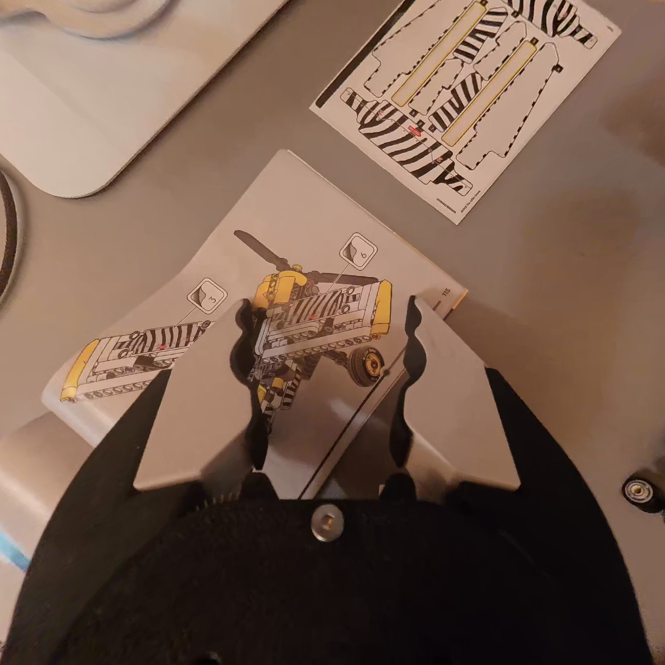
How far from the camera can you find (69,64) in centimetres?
15.3

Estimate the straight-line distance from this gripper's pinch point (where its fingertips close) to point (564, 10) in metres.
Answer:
0.21

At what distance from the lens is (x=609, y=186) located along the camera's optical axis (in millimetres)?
152

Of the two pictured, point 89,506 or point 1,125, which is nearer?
point 89,506

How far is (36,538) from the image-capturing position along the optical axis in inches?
4.83

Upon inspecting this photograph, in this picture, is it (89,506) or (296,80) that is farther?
(296,80)

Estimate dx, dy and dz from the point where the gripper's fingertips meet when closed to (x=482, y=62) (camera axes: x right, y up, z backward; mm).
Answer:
(84, 136, -3)

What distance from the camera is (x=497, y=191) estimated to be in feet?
0.50

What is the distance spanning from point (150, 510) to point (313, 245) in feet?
0.42

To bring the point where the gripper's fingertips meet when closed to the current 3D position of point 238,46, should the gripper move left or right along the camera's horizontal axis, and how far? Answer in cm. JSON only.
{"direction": "left", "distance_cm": 5.2}

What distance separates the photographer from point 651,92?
0.15 metres

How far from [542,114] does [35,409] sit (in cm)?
31.8

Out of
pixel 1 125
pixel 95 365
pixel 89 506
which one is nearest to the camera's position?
pixel 89 506

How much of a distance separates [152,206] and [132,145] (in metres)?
0.03

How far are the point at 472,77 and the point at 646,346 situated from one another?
6.86 inches

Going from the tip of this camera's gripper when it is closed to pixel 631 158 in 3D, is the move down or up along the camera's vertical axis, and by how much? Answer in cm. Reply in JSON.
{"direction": "up", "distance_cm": 8.1}

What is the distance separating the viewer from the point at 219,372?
0.292 ft

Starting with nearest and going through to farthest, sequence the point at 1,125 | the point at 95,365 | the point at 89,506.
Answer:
the point at 89,506 → the point at 95,365 → the point at 1,125

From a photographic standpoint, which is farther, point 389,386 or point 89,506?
point 389,386

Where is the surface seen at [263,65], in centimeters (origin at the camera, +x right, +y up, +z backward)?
(-3.9, 15.0, -15.6)

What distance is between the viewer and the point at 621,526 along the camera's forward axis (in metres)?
0.14

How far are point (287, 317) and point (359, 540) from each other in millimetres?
111

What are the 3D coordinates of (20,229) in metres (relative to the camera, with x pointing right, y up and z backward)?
(-0.171, 0.057, -0.153)

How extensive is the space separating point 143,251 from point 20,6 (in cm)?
14.4

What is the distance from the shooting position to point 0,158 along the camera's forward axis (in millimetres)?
154

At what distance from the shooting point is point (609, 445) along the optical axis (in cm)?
14.6

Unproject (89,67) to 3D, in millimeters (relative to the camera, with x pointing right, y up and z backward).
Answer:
(-133, 145, -153)
